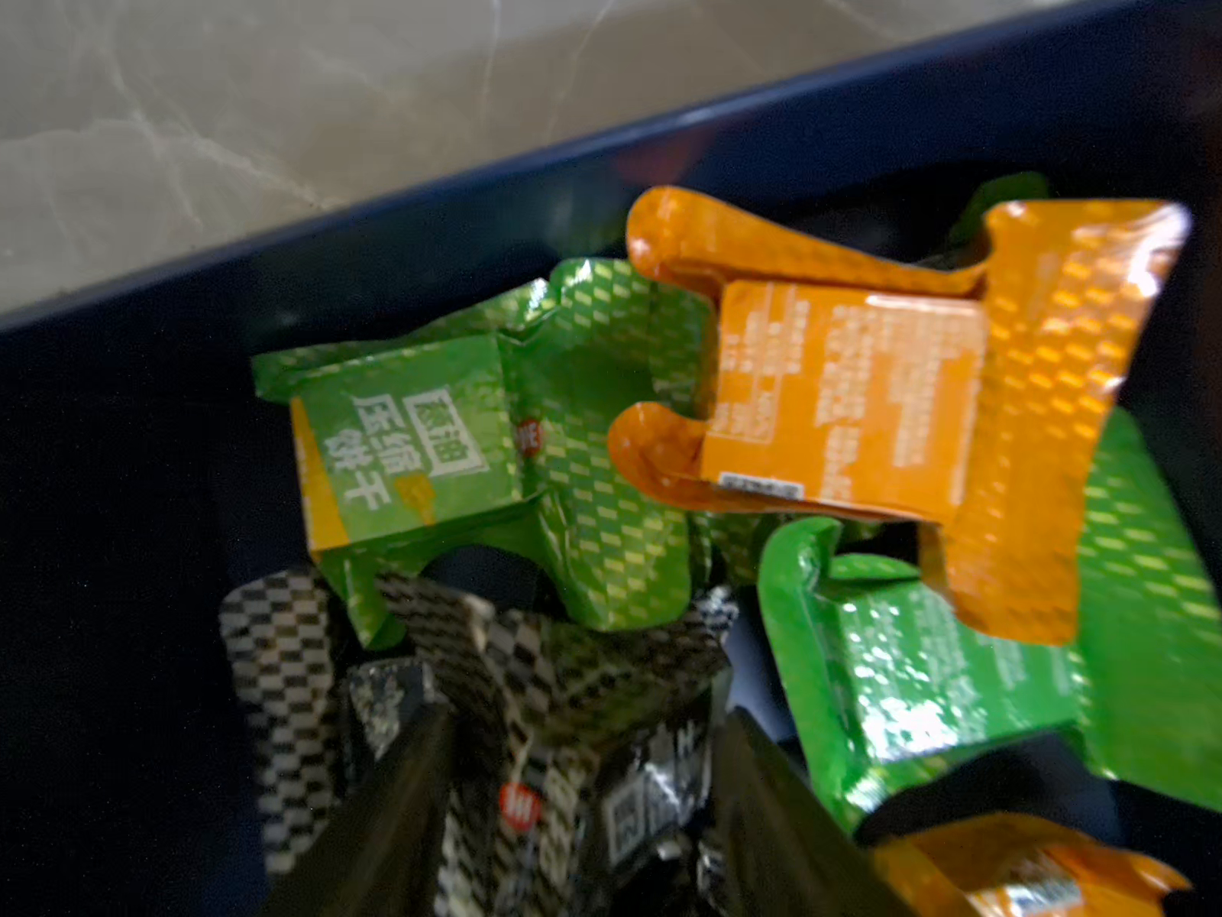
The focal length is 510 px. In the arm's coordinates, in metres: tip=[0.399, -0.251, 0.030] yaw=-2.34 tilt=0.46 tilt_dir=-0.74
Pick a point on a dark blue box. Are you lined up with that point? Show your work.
Dark blue box: at (72, 475)
Going straight down, the gripper lands at: (572, 734)
Gap right in the picture ~ -0.085 m
Gap up in the picture ~ 0.046 m
Picture right, in the arm's axes = (cos(yaw), sin(yaw)) = (cos(-2.34), sin(-2.34)) = (-0.696, -0.718)
Picture up, in the arm's axes = (-sin(yaw), cos(yaw)) = (0.718, -0.696)
Move = gap right * picture right + gap up * picture up = -0.085 * (-0.696, -0.718) + 0.046 * (0.718, -0.696) = (0.092, 0.029) m
Target = tip + move = (0.399, -0.251) + (0.092, 0.029) = (0.491, -0.222) m
Distance to move = sqrt(0.092**2 + 0.029**2) = 0.096 m
Lined up (within 0.02 m)? 0.096 >= 0.02, so no
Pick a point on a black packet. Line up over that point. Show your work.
Black packet: at (550, 682)
Going straight down, the gripper lands at: (572, 734)
Gap right in the picture ~ -0.004 m
Gap up in the picture ~ 0.016 m
Picture right, in the arm's axes = (cos(yaw), sin(yaw)) = (cos(-2.34), sin(-2.34)) = (-0.696, -0.718)
Picture up, in the arm's axes = (-sin(yaw), cos(yaw)) = (0.718, -0.696)
Move = gap right * picture right + gap up * picture up = -0.004 * (-0.696, -0.718) + 0.016 * (0.718, -0.696) = (0.014, -0.008) m
Target = tip + move = (0.399, -0.251) + (0.014, -0.008) = (0.413, -0.259) m
Distance to move = sqrt(0.014**2 + (-0.008)**2) = 0.016 m
Lined up before the move (within 0.02 m)? 0.016 < 0.02, so yes
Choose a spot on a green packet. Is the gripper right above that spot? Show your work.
Green packet: at (408, 445)
Going straight down, the gripper lands at: (572, 734)
Gap right in the picture ~ -0.030 m
Gap up in the picture ~ 0.050 m
Picture right, in the arm's axes = (cos(yaw), sin(yaw)) = (cos(-2.34), sin(-2.34)) = (-0.696, -0.718)
Picture up, in the arm's axes = (-sin(yaw), cos(yaw)) = (0.718, -0.696)
Move = gap right * picture right + gap up * picture up = -0.030 * (-0.696, -0.718) + 0.050 * (0.718, -0.696) = (0.057, -0.013) m
Target = tip + move = (0.399, -0.251) + (0.057, -0.013) = (0.456, -0.264) m
Distance to move = sqrt(0.057**2 + (-0.013)**2) = 0.058 m
Lined up (within 0.02 m)? 0.058 >= 0.02, so no
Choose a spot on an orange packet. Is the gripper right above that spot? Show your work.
Orange packet: at (868, 381)
Going straight down, the gripper lands at: (572, 734)
Gap right in the picture ~ 0.047 m
Gap up in the picture ~ 0.059 m
Picture right, in the arm's axes = (cos(yaw), sin(yaw)) = (cos(-2.34), sin(-2.34)) = (-0.696, -0.718)
Picture up, in the arm's axes = (-sin(yaw), cos(yaw)) = (0.718, -0.696)
Move = gap right * picture right + gap up * picture up = 0.047 * (-0.696, -0.718) + 0.059 * (0.718, -0.696) = (0.010, -0.075) m
Target = tip + move = (0.399, -0.251) + (0.010, -0.075) = (0.409, -0.326) m
Distance to move = sqrt(0.010**2 + (-0.075)**2) = 0.076 m
Lined up (within 0.02 m)? 0.076 >= 0.02, so no
